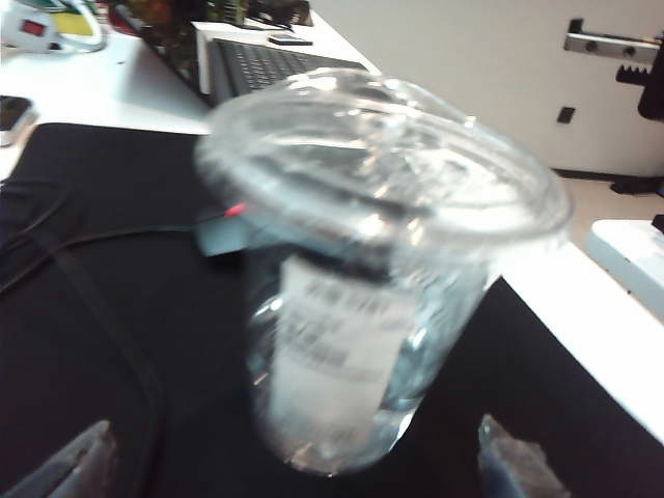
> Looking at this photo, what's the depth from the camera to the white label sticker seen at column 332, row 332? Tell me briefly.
Depth: 118 millimeters.
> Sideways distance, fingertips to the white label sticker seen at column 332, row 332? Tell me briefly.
Just about 7 millimeters to the right.
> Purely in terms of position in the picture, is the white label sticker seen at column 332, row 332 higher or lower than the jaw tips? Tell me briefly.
The white label sticker seen at column 332, row 332 is higher in the picture.
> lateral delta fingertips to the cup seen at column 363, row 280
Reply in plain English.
For the cup seen at column 363, row 280: 14 millimeters to the right.
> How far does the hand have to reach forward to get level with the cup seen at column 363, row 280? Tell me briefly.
24 millimeters along the approach axis.
